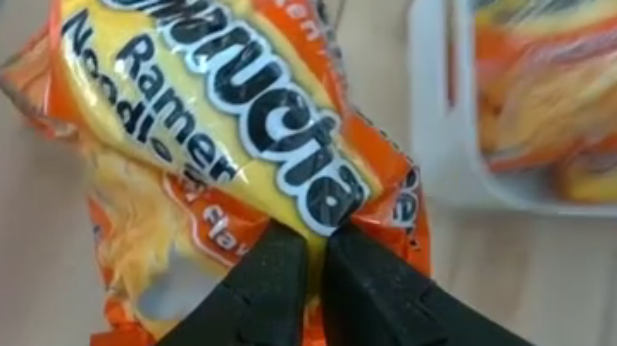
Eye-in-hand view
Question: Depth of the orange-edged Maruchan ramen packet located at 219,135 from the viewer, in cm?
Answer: 9.8

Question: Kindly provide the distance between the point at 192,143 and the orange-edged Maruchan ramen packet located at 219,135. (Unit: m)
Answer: 0.006

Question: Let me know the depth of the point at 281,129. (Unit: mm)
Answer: 97

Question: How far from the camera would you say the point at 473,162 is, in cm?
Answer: 21.6

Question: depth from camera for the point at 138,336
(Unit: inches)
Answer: 4.7

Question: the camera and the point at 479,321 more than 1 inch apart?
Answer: yes

